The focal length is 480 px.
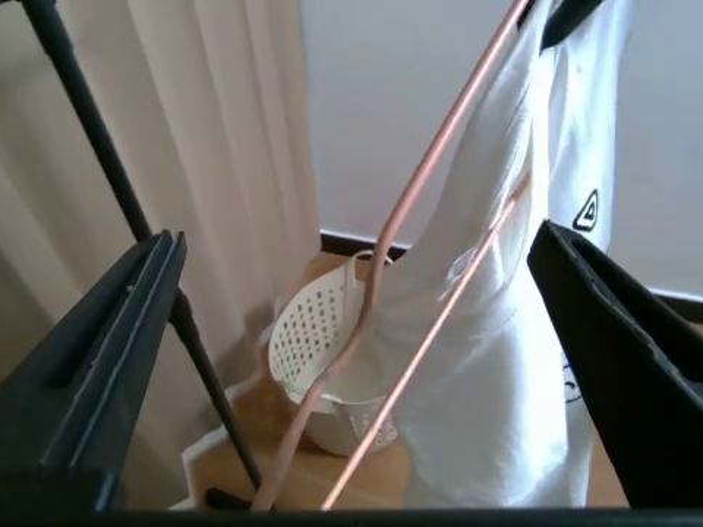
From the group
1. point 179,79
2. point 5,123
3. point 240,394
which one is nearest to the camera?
point 5,123

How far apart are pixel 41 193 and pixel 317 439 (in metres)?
0.885

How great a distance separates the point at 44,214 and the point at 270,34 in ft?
1.964

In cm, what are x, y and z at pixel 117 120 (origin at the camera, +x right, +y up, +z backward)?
(-36.1, 22.1, -70.9)

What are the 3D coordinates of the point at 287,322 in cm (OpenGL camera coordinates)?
(-17.3, -15.8, -126.8)

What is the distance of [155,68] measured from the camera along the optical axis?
747 mm

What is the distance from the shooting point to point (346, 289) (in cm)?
132.0

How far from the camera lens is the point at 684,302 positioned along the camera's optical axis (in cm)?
141.0

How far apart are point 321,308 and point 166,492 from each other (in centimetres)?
60.9

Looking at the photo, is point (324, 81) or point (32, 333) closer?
point (32, 333)

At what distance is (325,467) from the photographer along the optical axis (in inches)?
48.38

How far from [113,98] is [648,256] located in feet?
4.537

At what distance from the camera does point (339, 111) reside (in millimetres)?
1489

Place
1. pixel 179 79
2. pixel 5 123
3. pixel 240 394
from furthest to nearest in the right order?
pixel 240 394
pixel 179 79
pixel 5 123

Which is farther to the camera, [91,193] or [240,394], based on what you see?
[240,394]

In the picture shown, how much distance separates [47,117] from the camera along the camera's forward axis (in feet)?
2.000

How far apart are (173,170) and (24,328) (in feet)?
1.160

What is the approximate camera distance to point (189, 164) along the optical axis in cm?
86.3

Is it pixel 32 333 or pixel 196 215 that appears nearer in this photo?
pixel 32 333

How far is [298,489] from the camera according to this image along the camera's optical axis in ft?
3.916

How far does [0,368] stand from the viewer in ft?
2.057

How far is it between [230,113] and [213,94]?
6.5 cm

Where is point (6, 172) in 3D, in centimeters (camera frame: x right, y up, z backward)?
(-44.4, 11.8, -57.9)
